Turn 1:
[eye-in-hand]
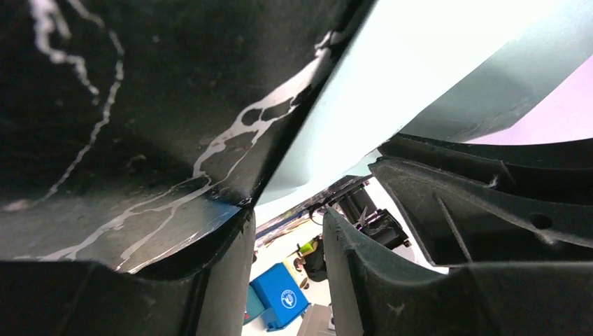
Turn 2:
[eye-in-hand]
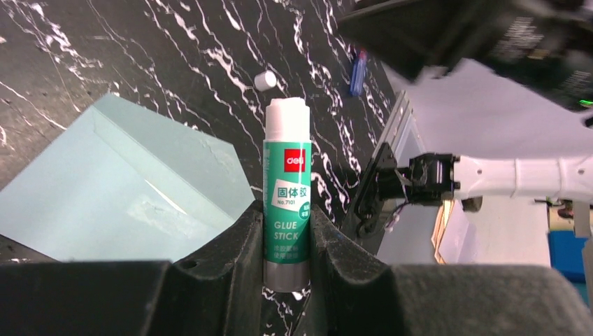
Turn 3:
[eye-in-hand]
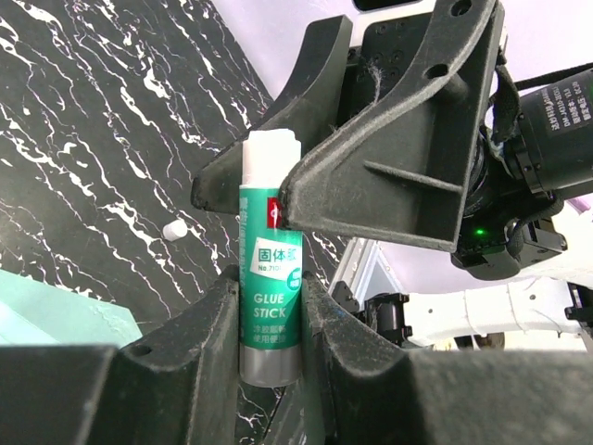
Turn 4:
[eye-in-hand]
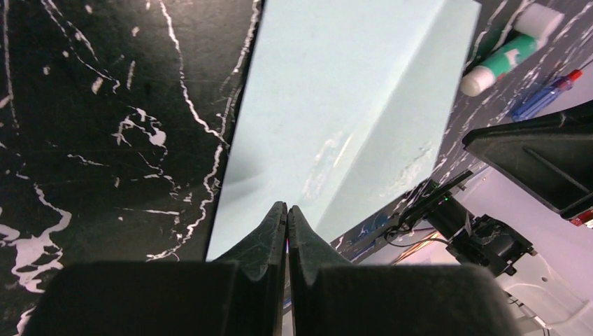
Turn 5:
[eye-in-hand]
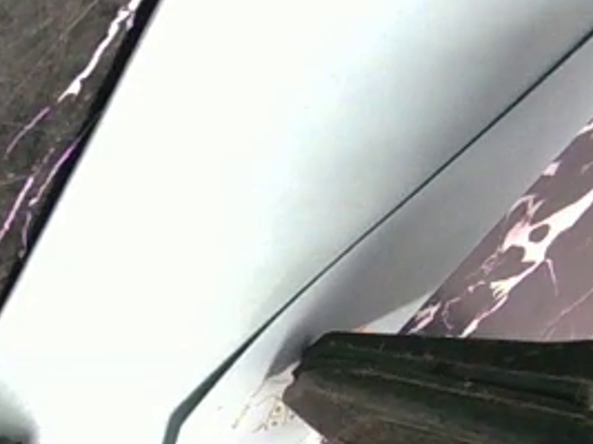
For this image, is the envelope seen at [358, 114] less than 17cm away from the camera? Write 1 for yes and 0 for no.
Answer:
1
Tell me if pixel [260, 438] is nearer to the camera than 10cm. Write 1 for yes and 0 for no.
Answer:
0
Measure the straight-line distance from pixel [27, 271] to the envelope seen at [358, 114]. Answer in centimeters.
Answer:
4.9cm
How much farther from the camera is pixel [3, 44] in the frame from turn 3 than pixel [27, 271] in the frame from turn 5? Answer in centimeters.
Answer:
26.0cm
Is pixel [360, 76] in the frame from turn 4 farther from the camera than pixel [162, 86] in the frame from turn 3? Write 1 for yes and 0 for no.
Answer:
0
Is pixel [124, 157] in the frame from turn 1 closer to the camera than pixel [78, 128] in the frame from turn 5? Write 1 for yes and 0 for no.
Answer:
1
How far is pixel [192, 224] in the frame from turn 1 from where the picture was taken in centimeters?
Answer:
11.5cm
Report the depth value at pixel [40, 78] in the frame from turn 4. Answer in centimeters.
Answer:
7.7cm
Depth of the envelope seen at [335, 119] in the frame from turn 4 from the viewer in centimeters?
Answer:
17.0cm
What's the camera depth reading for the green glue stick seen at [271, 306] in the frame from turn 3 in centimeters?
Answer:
11.7cm
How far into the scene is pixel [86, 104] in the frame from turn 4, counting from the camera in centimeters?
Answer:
8.8cm
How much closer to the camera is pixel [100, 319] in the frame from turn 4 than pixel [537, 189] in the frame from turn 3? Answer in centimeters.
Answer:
19.5cm
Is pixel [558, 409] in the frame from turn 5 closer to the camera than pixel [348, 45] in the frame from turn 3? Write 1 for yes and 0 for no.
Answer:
1
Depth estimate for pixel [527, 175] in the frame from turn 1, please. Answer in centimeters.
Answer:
15.8cm
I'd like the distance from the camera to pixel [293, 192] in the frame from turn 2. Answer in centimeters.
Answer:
11.8cm
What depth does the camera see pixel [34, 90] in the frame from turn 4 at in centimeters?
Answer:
7.8cm
